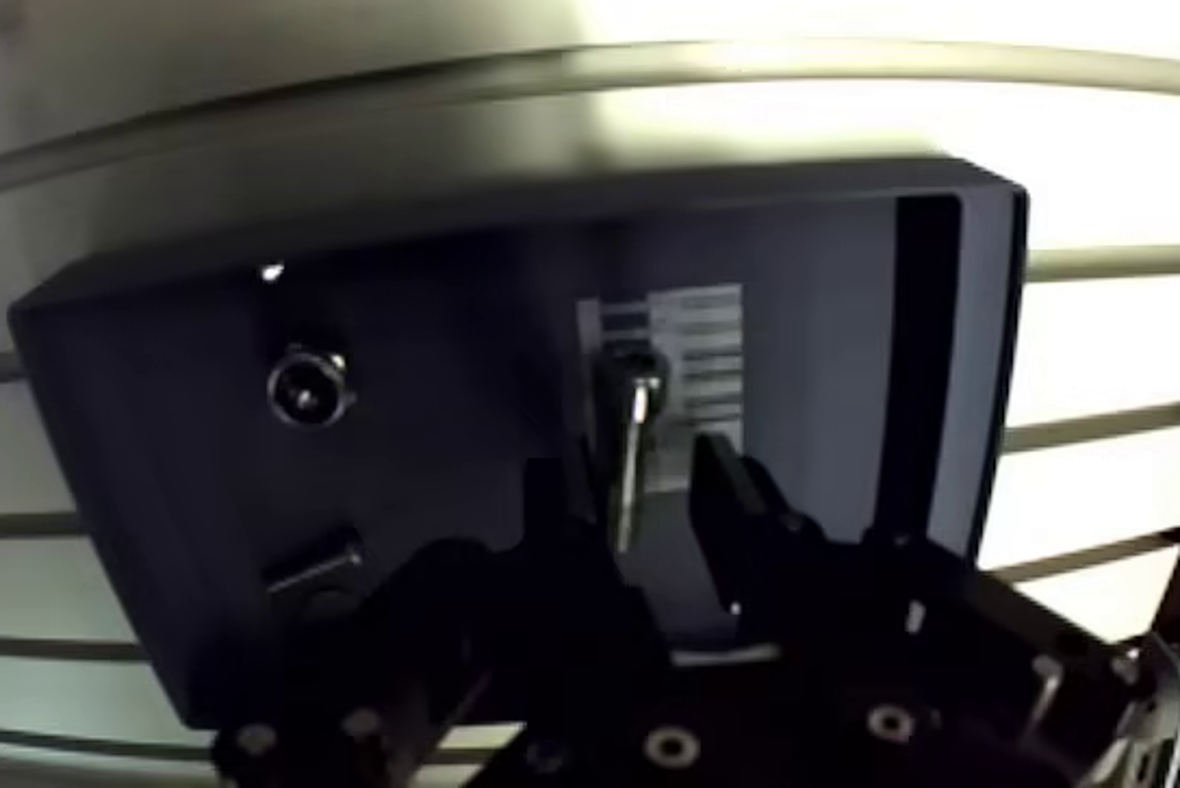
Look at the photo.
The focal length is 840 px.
Tell me how wide the round nut is. Report lengths in cm. Answer in a sentence.

For the round nut, the width is 1.8 centimeters.

Please tell me the depth of the black tray as seen from the camera. Report lengths in cm. Answer in a sentence.

The black tray lies at roughly 18.5 centimeters from the camera.

